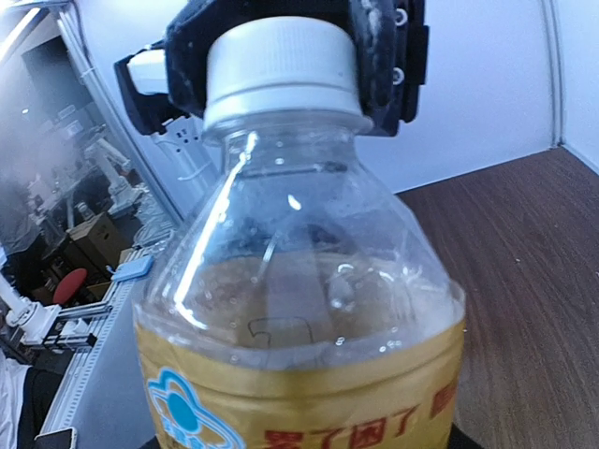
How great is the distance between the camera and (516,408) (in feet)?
0.86

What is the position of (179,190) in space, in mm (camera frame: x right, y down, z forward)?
(-311, -80, 749)

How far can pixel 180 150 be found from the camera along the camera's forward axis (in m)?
0.44

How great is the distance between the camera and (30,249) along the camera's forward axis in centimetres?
193.0

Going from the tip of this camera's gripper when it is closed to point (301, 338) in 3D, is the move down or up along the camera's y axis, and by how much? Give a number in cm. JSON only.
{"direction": "up", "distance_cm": 3.5}

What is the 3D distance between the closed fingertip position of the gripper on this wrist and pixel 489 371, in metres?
0.34

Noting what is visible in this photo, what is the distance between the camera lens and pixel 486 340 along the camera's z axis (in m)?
0.35

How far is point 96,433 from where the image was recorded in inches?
16.40

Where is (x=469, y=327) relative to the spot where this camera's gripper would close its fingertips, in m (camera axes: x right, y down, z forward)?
(0.222, 0.088, 0.282)

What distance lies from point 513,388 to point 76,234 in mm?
3201

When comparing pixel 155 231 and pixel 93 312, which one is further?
pixel 155 231

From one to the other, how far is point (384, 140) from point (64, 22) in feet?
2.62

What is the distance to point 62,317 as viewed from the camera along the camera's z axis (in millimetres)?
758

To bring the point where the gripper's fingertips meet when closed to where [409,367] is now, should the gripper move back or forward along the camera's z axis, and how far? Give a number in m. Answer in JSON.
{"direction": "back", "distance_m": 0.040}

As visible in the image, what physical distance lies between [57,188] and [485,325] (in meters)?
3.71

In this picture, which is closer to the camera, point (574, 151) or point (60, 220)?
point (574, 151)

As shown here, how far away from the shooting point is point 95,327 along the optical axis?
0.69 meters

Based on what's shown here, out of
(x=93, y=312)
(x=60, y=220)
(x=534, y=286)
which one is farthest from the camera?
(x=60, y=220)

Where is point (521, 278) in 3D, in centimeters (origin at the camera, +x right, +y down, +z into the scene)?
(32.3, 8.3, 39.1)

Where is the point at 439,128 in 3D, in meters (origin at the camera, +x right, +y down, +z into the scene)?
(0.296, -0.206, 0.633)

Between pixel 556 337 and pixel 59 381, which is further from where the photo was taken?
pixel 59 381

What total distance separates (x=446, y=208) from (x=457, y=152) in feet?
0.57

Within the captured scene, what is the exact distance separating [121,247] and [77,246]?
0.47 meters

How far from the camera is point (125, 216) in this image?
4.174 ft

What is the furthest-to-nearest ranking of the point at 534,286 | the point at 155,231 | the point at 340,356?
the point at 155,231 > the point at 534,286 > the point at 340,356

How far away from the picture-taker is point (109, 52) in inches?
21.50

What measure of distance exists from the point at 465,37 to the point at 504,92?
15.6 cm
